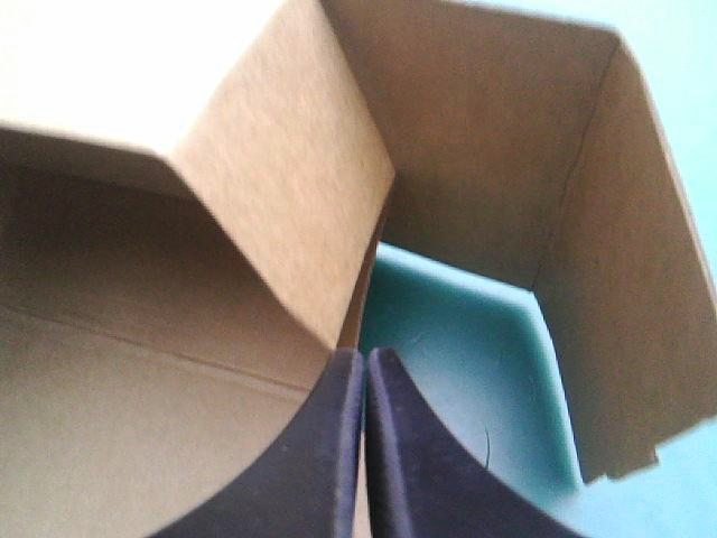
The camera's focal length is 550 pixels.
Q: Measure the cover located at (473, 202) to the spot at pixel (477, 58), straight line. I need it in inches.
A: 3.3 in.
Q: what depth is the cover located at (473, 202) at
I need it in inches.
A: 10.7 in.
Q: The spot at pixel (406, 463) to the spot at pixel (524, 239), how far in inches?
A: 8.8 in.
Q: Is the spot at pixel (406, 463) out past 7 in from the camera? Return a boolean.
A: False
Q: For this image, determine the depth of the spot at pixel (477, 58). I need it in inches.
A: 8.1 in.
Q: Camera-to-spot at pixel (273, 325) range in inches?
A: 13.2 in.
Q: What's the depth of the spot at pixel (585, 469) in this frame in inches?
A: 11.0 in.
Q: Looking at this photo, would you say the spot at pixel (402, 109) is nearer to the camera than the spot at pixel (187, 361)? Return a boolean.
A: True
